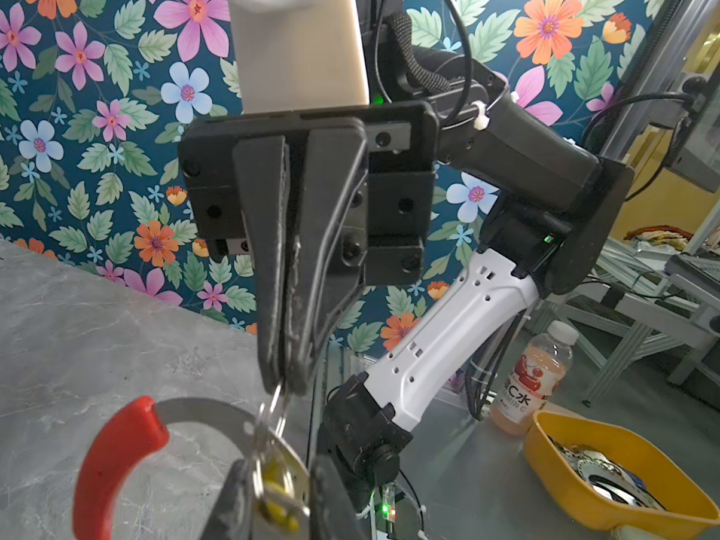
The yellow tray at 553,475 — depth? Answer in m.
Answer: Looks like 0.66 m.
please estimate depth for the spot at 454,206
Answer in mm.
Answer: It's about 705 mm away.
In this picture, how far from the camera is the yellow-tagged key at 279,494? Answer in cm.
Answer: About 8 cm.
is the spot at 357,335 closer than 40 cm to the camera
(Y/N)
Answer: N
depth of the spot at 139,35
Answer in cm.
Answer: About 58 cm.
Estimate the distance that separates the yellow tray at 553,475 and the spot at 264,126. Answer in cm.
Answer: My estimate is 68 cm.
